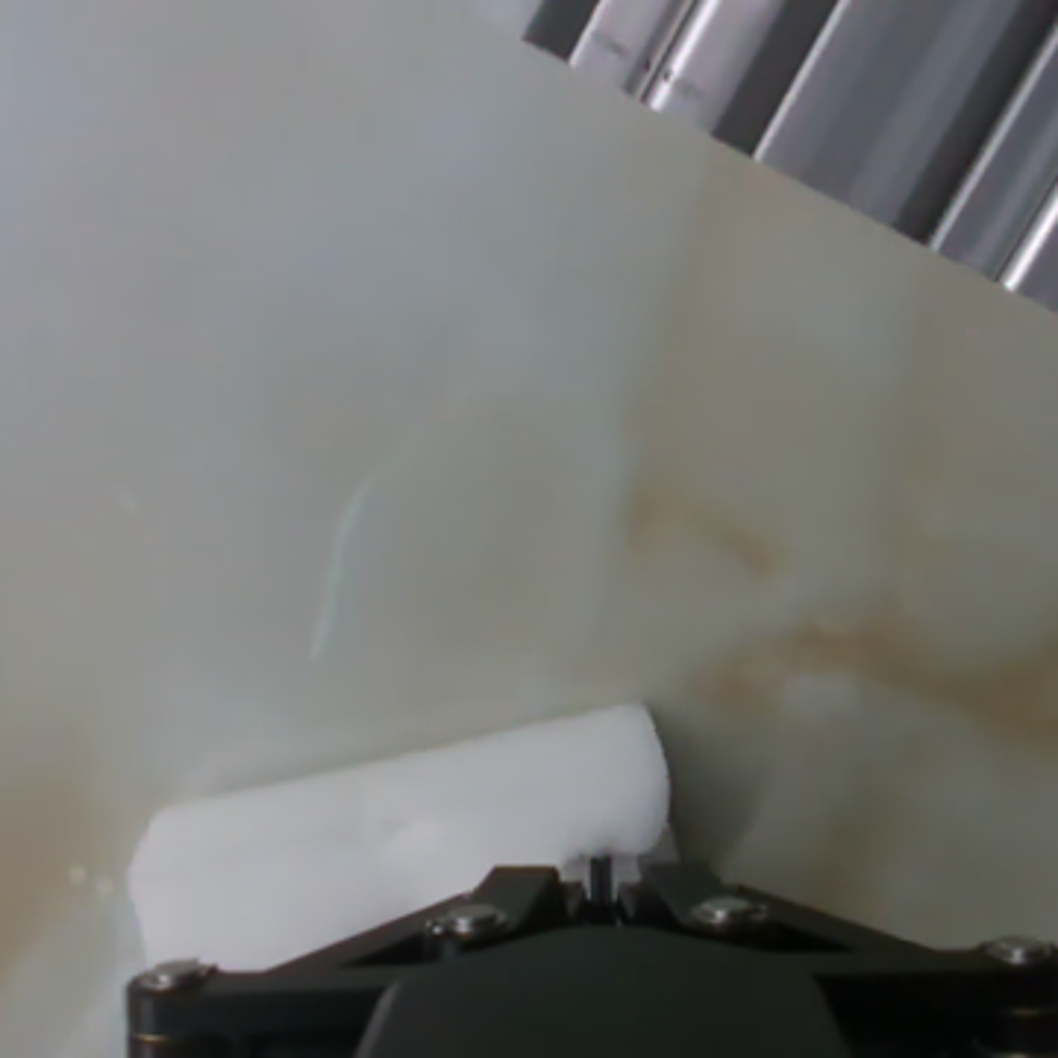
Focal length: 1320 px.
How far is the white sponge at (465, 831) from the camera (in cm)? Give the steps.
Physical span ≈ 9.7 cm
Edges: (136, 906), (669, 785)
Span in the image = √((669 - 136)² + (906 - 785)²) = 547 px
Distance = focal length · physical span / span in the image = 1320 · 9.7 / 547 = 23.4 cm
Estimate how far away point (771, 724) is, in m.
0.278
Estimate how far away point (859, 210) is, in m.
0.263
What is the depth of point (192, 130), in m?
0.251
